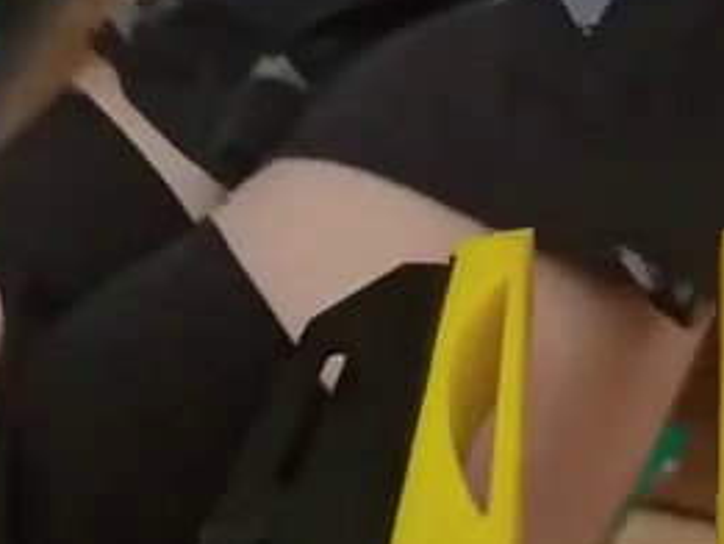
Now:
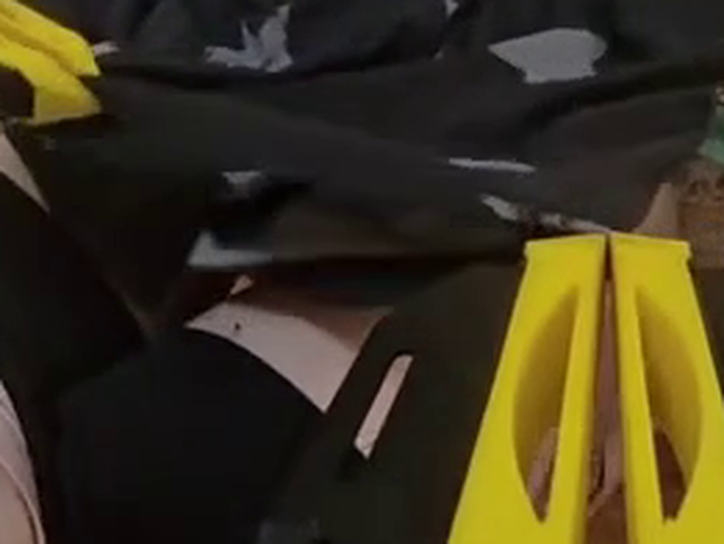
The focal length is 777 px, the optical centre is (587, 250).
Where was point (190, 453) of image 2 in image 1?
[135, 358]
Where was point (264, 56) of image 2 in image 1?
out of view
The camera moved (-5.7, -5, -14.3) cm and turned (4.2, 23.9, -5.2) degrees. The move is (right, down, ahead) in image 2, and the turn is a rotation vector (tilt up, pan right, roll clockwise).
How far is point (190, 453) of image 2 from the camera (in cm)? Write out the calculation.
In image 1: (135, 358)
Lens distortion: too large to triangulate
Depth by eye ≈ 27.8 cm
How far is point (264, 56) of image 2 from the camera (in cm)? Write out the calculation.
In image 1: out of view, so can't triangulate
Depth by eye ≈ 45.7 cm
